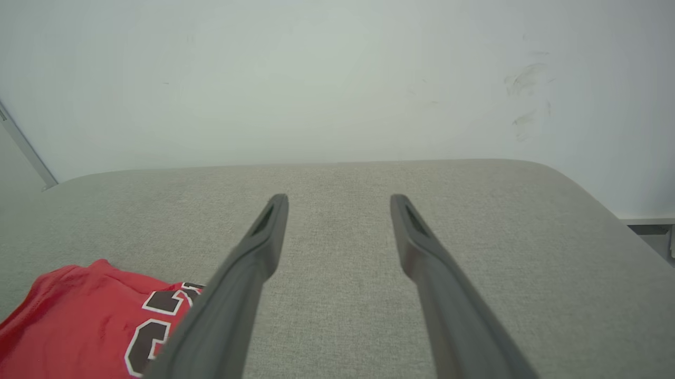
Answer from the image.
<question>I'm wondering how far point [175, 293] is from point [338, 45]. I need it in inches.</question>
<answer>21.1 in</answer>
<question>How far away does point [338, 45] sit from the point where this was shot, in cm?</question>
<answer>55.1 cm</answer>
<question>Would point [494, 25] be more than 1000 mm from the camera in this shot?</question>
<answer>No</answer>
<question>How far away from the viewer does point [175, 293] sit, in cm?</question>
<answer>23.5 cm</answer>
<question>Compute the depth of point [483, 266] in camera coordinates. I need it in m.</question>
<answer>0.269 m</answer>
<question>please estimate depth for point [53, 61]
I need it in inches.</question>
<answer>25.2 in</answer>
